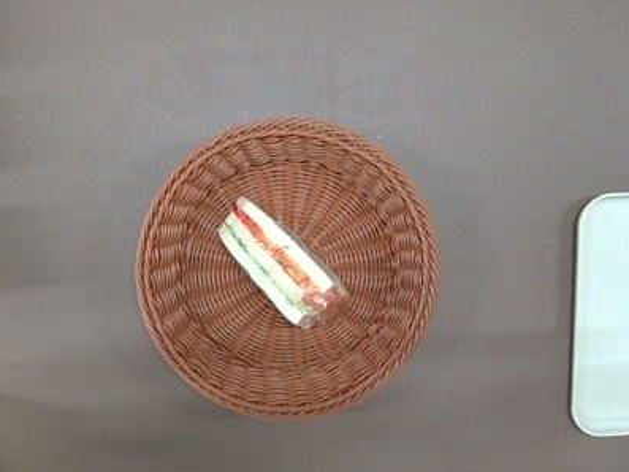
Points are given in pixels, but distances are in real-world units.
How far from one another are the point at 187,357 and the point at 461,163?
0.329 meters

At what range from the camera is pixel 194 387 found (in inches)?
22.12

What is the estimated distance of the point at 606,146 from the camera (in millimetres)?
636

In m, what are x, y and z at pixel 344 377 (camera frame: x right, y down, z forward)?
(0.029, 0.138, 0.590)

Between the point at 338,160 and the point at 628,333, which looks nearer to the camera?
the point at 338,160

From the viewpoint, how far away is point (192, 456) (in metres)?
0.624

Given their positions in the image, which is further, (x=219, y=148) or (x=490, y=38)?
(x=490, y=38)

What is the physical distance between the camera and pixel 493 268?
638mm

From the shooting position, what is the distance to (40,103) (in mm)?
591

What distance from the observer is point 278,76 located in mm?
609

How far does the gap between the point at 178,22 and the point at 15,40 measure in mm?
156

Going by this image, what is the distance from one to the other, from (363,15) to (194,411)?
428 millimetres

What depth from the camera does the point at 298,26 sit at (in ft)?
1.995

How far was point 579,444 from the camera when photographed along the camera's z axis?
0.658 metres

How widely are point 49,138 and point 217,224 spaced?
0.184 meters

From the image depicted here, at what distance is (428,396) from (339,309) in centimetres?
14.4

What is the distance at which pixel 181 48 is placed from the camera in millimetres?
600

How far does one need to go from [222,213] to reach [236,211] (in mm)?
24

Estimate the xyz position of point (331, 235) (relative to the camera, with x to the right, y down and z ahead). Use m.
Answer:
(0.016, 0.000, 0.608)

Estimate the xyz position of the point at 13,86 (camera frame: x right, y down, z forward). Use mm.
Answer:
(-289, -143, 588)
